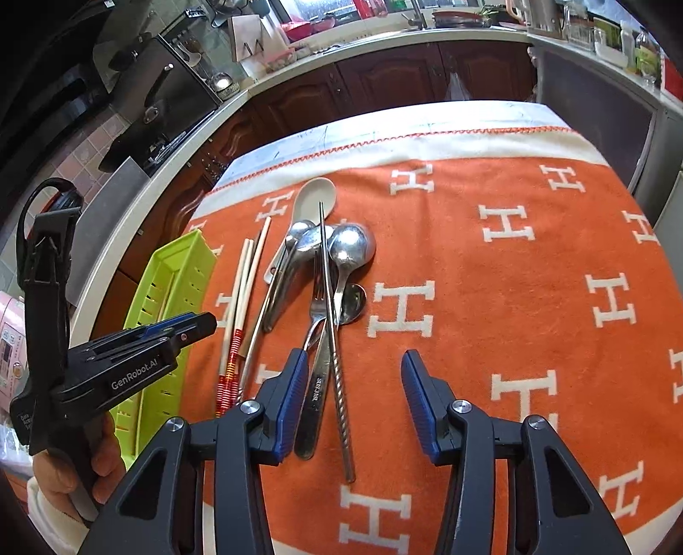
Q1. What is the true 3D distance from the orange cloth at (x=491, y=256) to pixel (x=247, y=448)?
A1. 19.7 centimeters

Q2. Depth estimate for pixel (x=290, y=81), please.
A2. 70.9 centimeters

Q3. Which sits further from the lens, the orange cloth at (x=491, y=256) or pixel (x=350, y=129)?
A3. Pixel (x=350, y=129)

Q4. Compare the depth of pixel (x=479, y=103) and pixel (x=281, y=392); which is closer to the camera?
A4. Pixel (x=281, y=392)

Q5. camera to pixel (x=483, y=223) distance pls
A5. 20.0 centimeters

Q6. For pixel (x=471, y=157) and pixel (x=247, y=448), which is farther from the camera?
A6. Pixel (x=471, y=157)

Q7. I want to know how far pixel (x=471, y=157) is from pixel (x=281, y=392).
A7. 29.7 centimeters

